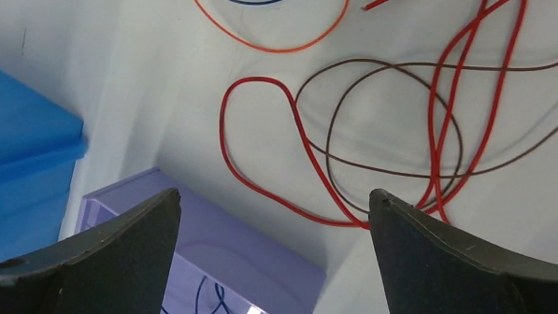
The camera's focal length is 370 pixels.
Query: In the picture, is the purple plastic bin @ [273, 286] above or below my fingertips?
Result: below
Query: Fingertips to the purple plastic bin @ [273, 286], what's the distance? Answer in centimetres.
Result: 11.3 cm
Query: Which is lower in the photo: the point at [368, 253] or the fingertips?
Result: the point at [368, 253]
